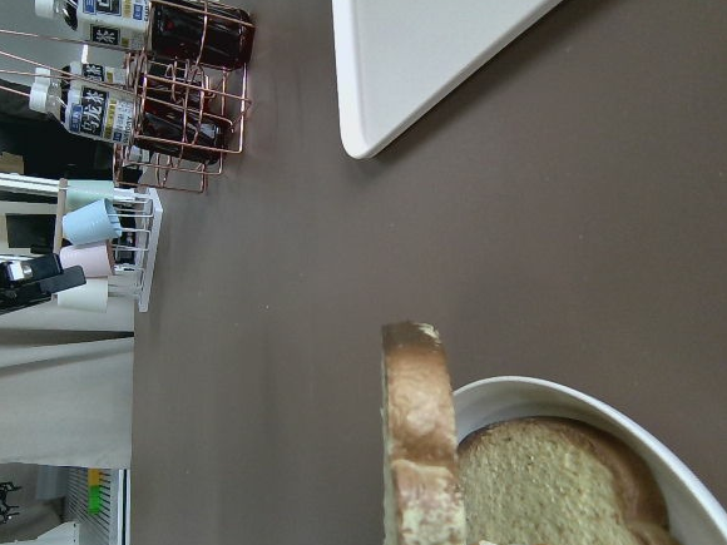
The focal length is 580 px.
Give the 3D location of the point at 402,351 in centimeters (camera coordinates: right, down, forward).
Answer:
(0.8, 1.6, 11.6)

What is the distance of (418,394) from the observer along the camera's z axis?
0.352ft

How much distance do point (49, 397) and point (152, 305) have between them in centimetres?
80.4

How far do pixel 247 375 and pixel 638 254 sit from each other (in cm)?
46.1

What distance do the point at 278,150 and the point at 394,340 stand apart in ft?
1.542

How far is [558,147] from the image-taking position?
25.6 cm

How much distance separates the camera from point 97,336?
174.7 centimetres

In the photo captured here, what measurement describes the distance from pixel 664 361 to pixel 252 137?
0.520 m

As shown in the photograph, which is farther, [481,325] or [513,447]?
[481,325]

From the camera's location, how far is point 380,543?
1.181 feet

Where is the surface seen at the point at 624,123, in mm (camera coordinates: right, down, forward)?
(102, -58, 228)

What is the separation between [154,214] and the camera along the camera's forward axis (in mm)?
1091

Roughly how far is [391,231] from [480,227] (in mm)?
87

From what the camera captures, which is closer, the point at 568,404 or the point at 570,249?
the point at 568,404

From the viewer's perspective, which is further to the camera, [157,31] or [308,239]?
[157,31]

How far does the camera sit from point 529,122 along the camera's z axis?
272 millimetres

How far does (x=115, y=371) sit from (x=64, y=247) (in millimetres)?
757

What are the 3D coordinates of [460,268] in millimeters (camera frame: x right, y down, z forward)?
(52, -2, 310)

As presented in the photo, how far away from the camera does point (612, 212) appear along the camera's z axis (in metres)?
0.229

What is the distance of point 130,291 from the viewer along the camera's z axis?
1.190 m

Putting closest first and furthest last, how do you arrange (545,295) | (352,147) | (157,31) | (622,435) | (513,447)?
1. (622,435)
2. (513,447)
3. (545,295)
4. (352,147)
5. (157,31)

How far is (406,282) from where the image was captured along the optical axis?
35.4cm

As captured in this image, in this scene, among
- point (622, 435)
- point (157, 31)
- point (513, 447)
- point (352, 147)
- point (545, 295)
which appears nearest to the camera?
point (622, 435)
